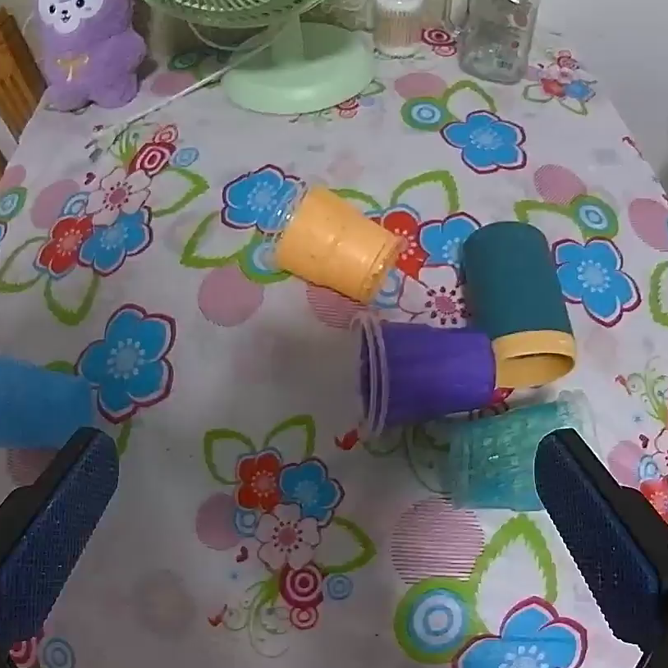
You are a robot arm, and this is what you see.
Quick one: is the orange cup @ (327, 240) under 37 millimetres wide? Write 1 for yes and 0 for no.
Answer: 0
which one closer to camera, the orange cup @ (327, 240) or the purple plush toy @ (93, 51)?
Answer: Looks like the orange cup.
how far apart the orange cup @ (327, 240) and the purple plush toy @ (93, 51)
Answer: It's about 38.3 centimetres.
